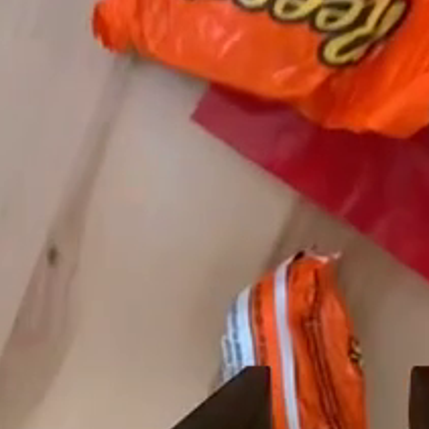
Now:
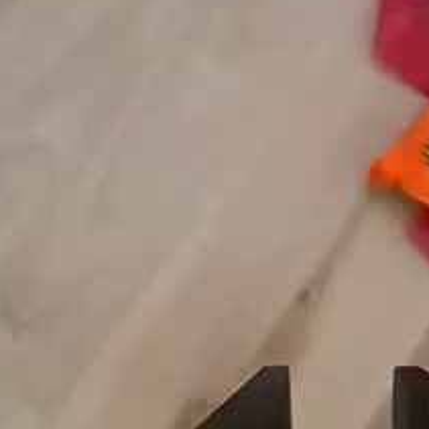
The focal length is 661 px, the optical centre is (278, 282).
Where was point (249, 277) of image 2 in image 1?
out of view
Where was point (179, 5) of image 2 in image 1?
out of view
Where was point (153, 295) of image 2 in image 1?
out of view
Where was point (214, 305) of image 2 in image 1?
out of view
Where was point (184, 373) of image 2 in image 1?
out of view
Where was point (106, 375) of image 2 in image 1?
out of view
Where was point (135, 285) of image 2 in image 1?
out of view
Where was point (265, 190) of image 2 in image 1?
out of view
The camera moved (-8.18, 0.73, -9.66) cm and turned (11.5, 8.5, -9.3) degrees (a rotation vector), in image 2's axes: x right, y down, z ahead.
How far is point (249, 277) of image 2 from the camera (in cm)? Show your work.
Same point in image 1: out of view, so can't triangulate
Estimated depth ≈ 23.3 cm
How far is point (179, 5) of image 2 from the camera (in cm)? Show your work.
Same point in image 1: out of view, so can't triangulate
Estimated depth ≈ 23.3 cm
